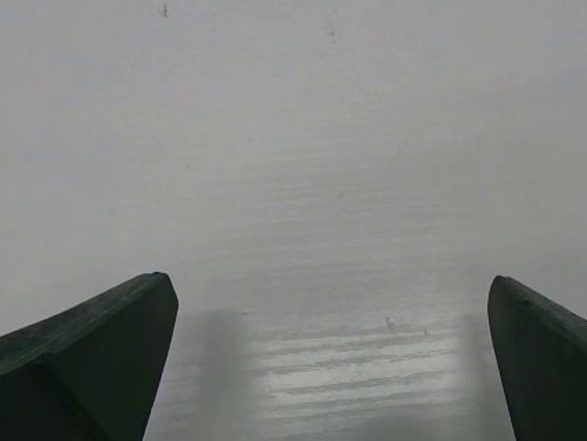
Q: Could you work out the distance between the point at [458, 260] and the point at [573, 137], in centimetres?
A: 6.4
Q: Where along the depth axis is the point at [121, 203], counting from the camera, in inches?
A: 8.0
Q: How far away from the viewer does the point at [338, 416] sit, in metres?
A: 0.167
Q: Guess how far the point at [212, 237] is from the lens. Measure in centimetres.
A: 19.4
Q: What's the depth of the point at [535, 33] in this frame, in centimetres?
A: 20.5
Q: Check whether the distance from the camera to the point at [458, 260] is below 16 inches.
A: yes
